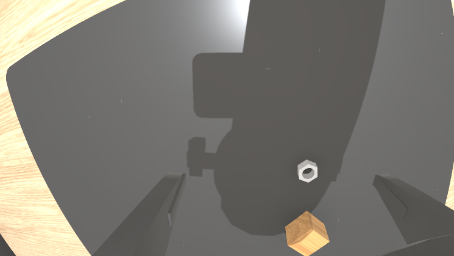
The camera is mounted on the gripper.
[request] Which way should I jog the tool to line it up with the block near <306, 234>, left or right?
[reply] right
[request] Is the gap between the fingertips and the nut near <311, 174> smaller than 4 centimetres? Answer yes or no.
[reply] no
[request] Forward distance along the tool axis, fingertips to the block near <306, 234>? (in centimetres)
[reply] 6.5 centimetres
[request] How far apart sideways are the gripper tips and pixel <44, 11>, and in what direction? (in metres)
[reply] left: 0.215 metres
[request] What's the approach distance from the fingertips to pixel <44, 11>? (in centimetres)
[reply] 10.4 centimetres
